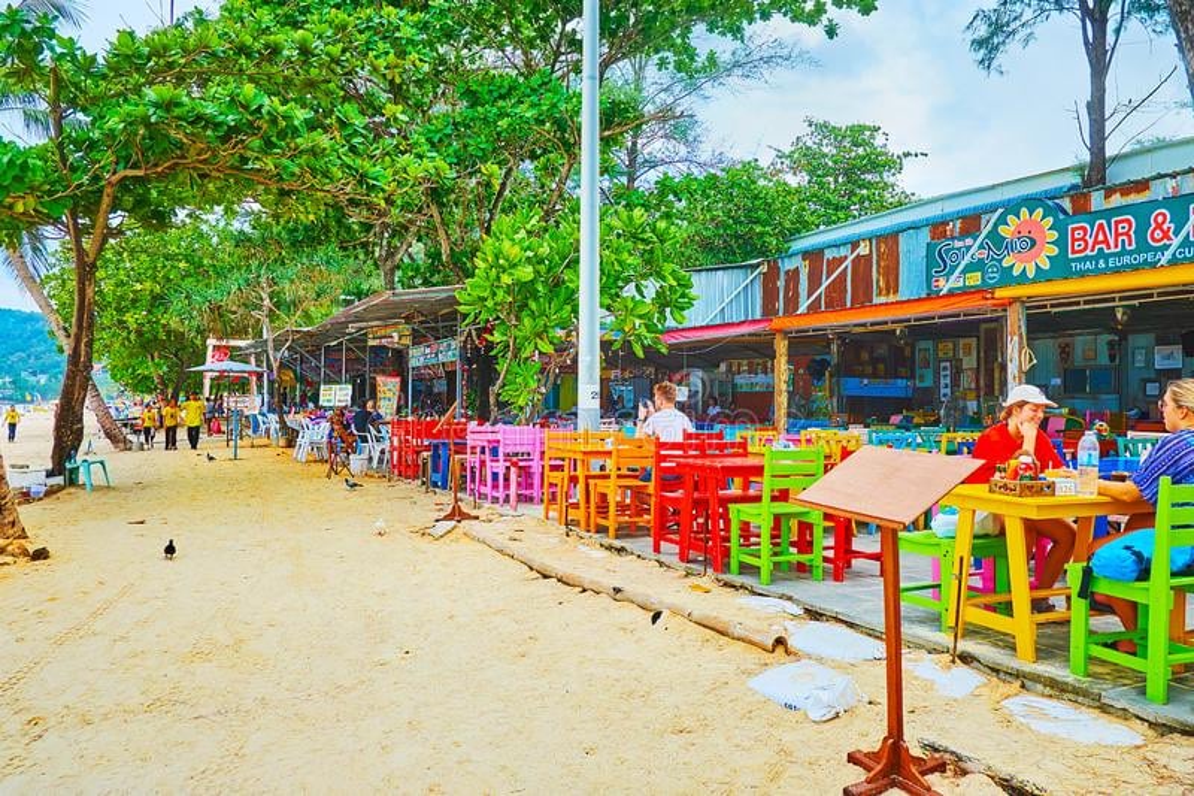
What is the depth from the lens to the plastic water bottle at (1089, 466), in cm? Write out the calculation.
Edges: (1088, 429), (1088, 496)
Actual size parallel to the image plane ≈ 33.8 cm
Apparent size = 496 − 429 = 67 px
Focal length ≈ 890 px
Distance from the camera = focal length × actual size ÷ apparent size = 890 × 33.8 ÷ 67 = 449.0 cm
